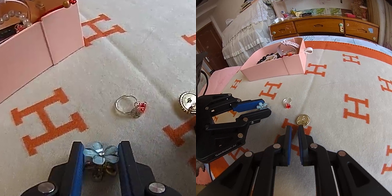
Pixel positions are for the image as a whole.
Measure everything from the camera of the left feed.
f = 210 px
- the round gold brooch at (190, 102) vs the pale blue flower-shaped brooch at (101, 153) nearer camera: The pale blue flower-shaped brooch.
- the red stone at (130, 105) width across: 23 millimeters.
- lens-to-red stone at (130, 105) distance: 149 millimeters.
